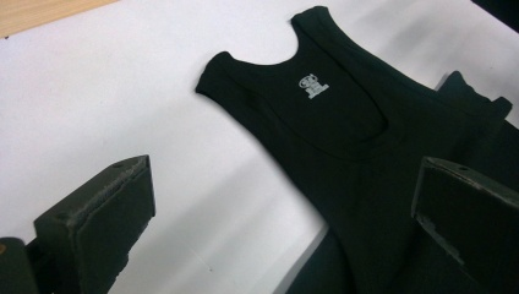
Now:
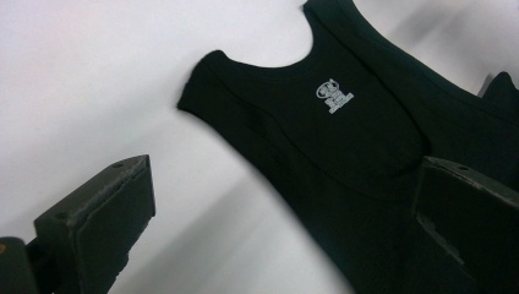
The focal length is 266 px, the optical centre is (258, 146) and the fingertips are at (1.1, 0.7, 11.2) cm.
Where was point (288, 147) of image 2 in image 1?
[276, 121]
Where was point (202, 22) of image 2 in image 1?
[213, 31]
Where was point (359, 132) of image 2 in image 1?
[331, 113]
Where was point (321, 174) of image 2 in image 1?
[301, 141]
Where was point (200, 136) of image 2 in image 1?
[212, 111]
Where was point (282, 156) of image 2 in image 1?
[272, 127]
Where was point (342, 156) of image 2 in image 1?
[317, 128]
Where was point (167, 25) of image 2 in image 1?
[187, 33]
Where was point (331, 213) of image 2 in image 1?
[307, 168]
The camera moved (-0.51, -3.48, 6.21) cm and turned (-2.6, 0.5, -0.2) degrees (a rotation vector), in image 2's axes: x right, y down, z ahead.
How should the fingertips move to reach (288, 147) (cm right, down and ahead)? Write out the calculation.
Same point in image 1: (276, 121)
Lens distortion: small
Corrected for the turn = (276, 121) rotated by (2.6, -0.5, 0.2) degrees = (274, 109)
Disparity in y = 109 − 147 = -38 px
Pixels from centre = 109 − 146 = -37 px
Depth = (focal length × move down − pixels from centre × move ahead) / disparity = (266 × (-3.48) − (-37) × 6.21) / (-38) = (-925.68 − (-229.77)) / (-38) = -695.91 / (-38) = 18.3 cm
Right of the camera = (x − centre x) × depth / focal length = (288 − 258) × 18.3 / 266 = 2.1 cm
Down from the camera = (y − centre y) × depth / focal length = (147 − 146) × 18.3 / 266 = 0.1 cm
From the fingertips = (right, down, depth) − fingertips = (2.1, 0.1, 18.3) − (1.1, 0.7, 11.2) = (1.0, -0.6, 7.1) cm
Between the fingers? no
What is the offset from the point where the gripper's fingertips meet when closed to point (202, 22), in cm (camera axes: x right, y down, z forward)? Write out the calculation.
Same point in image 1: (213, 31)
Lens distortion: small
Corrected for the turn = (213, 31) rotated by (2.6, -0.5, 0.2) degrees = (210, 16)
Disparity in x = 210 − 202 = 8 px, too small to triangulate
Depth by eye ≈ 20.9 cm
Right of the camera = (x − centre x) × depth / focal length = (202 − 258) × 20.9 / 266 = -4.4 cm
Down from the camera = (y − centre y) × depth / focal length = (22 − 146) × 20.9 / 266 = -9.7 cm
From the fingertips = (right, down, depth) − fingertips = (-4.4, -9.7, 20.9) − (1.1, 0.7, 11.2) = (-5.5, -10.4, 9.7) cm
Between the fingers? no
